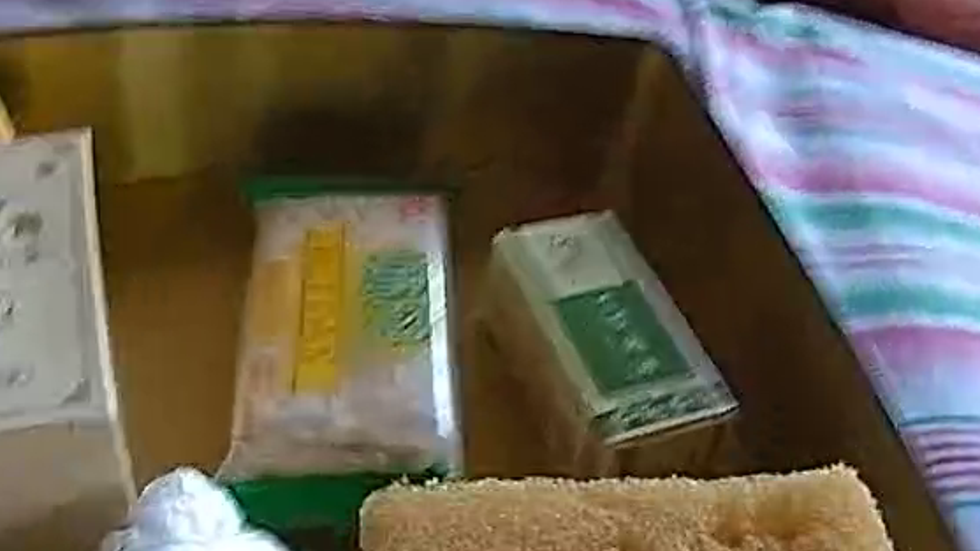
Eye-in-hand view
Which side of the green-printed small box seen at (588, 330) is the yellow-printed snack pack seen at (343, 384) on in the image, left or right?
left
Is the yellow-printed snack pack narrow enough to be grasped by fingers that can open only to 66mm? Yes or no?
yes
